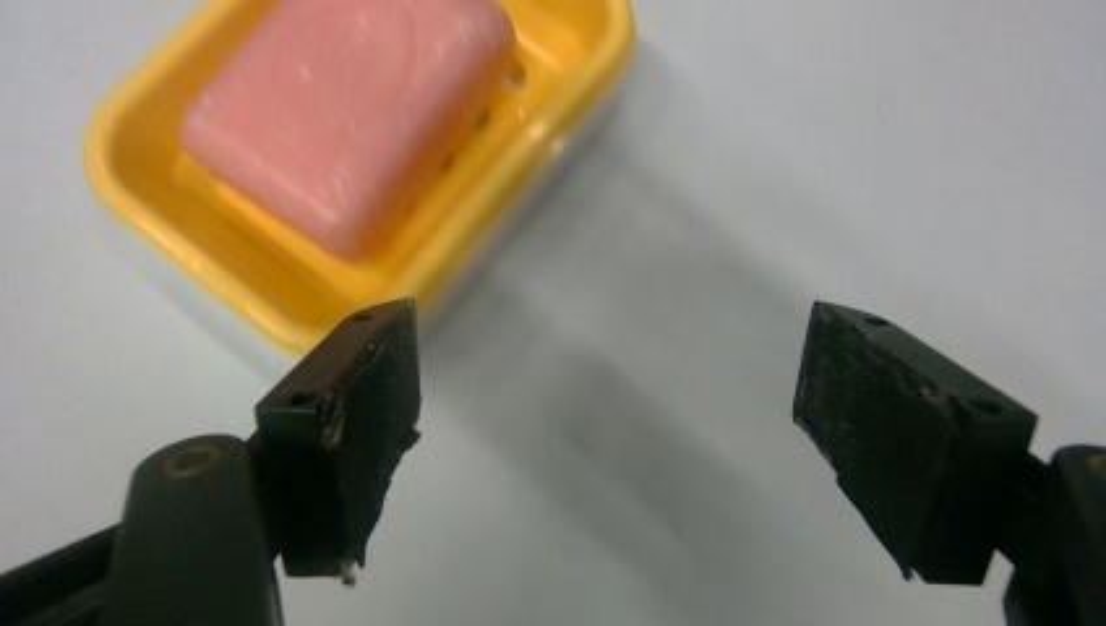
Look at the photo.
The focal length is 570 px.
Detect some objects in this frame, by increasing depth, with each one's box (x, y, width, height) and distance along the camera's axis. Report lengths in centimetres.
pink soap bar: [183, 0, 331, 258]; 13.5 cm
yellow plastic soap dish: [86, 0, 548, 355]; 16.9 cm

